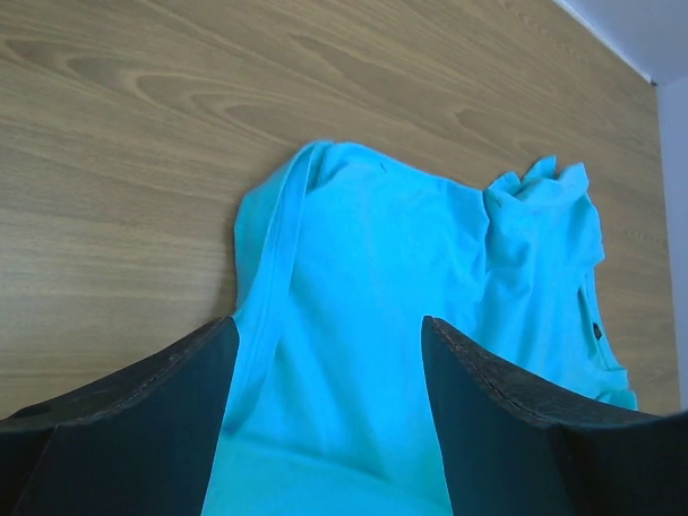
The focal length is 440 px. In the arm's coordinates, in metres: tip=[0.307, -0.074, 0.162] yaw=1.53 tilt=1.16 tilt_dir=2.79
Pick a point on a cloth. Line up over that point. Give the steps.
Cloth: at (359, 244)
Going straight down, the gripper lands at: (194, 339)
Error right in the picture ≈ 0.108 m
Error up in the picture ≈ 0.069 m
Picture right, in the arm's axes = (cos(yaw), sin(yaw)) = (cos(1.53), sin(1.53)) = (0.041, 0.999)
Picture up, in the arm's axes = (-sin(yaw), cos(yaw)) = (-0.999, 0.041)
Move = error right * picture right + error up * picture up = 0.108 * (0.041, 0.999) + 0.069 * (-0.999, 0.041) = (-0.065, 0.111) m
Goal = tip + move = (0.307, -0.074) + (-0.065, 0.111) = (0.242, 0.037) m
Distance to move = sqrt((-0.065)^2 + 0.111^2) = 0.129 m
Lined up already (within 0.02 m)? 0.129 >= 0.02, so no
